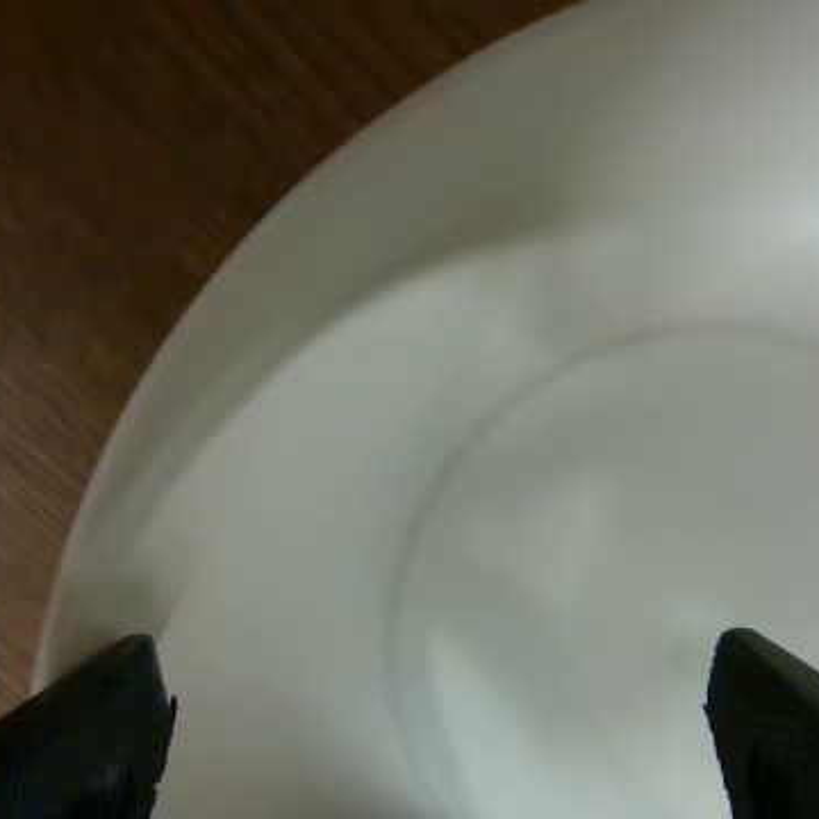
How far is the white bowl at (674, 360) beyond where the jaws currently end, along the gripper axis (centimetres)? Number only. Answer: 5.4
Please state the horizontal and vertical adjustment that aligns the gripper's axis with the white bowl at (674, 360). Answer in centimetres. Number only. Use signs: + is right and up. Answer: 4.2, 2.2
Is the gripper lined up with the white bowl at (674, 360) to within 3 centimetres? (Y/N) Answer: N
